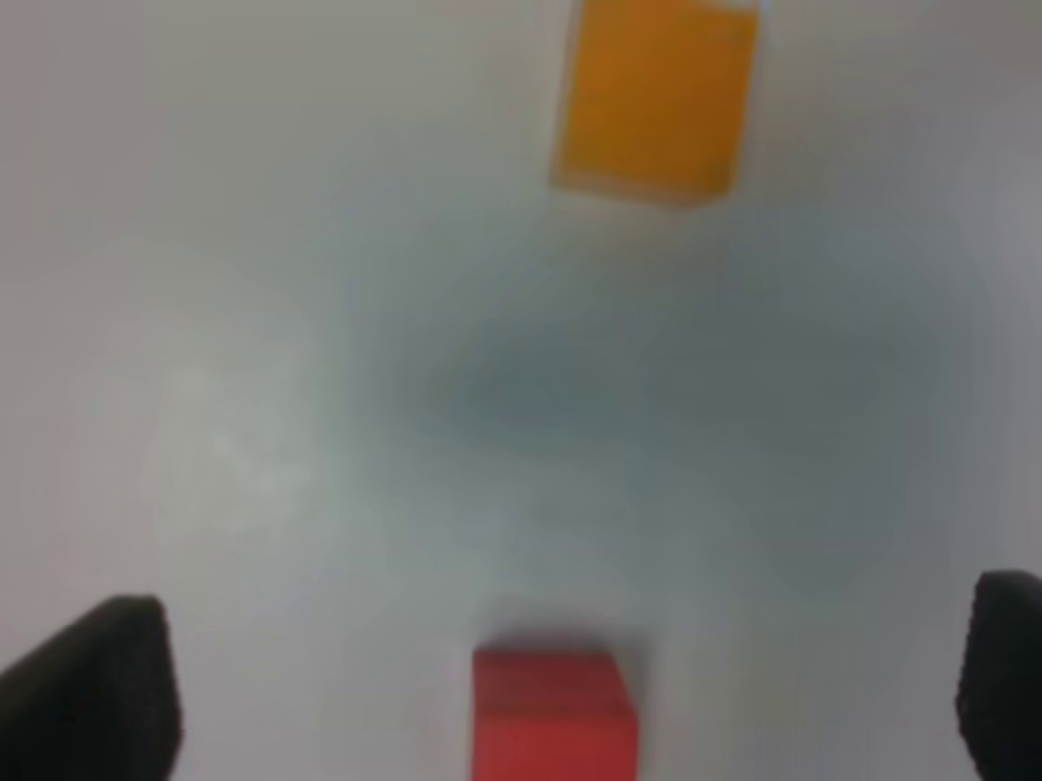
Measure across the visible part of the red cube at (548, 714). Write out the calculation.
Physical size ≈ 3.9 cm
Edge pixels: (474, 714), (637, 714)
Apparent size = 637 − 474 = 163 px
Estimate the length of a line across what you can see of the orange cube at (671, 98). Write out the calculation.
Physical size ≈ 4.1 cm
Edge pixels: (564, 86), (744, 107)
Apparent size = √((744 − 564)² + (107 − 86)²) = 181 px
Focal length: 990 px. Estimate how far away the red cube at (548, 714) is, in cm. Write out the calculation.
Distance from the camera = focal length × physical size ÷ apparent size = 990 × 3.9 ÷ 163 = 23.7 cm
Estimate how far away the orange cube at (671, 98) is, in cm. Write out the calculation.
Distance from the camera = focal length × physical size ÷ apparent size = 990 × 4.1 ÷ 181 = 22.4 cm
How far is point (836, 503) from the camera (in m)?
0.273
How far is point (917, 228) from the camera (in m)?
0.271
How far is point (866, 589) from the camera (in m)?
0.275
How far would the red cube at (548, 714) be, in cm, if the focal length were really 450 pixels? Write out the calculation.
Distance from the camera = focal length × physical size ÷ apparent size = 450 × 3.9 ÷ 163 = 10.8 cm
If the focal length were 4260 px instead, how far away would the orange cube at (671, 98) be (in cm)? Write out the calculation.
Distance from the camera = focal length × physical size ÷ apparent size = 4260 × 4.1 ÷ 181 = 96.5 cm
